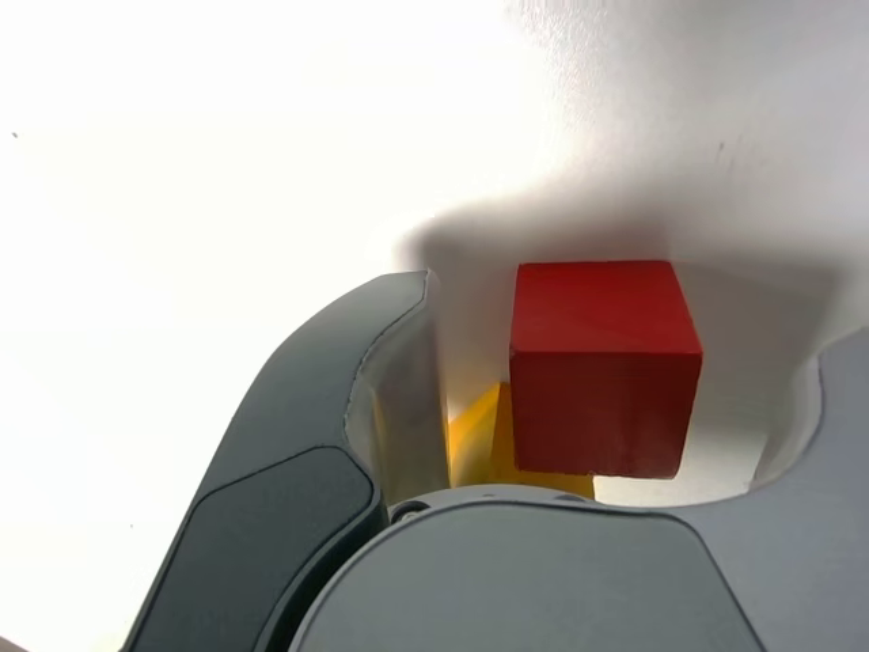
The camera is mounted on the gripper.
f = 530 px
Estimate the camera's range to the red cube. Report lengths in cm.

11.3 cm

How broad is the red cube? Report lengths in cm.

3.9 cm

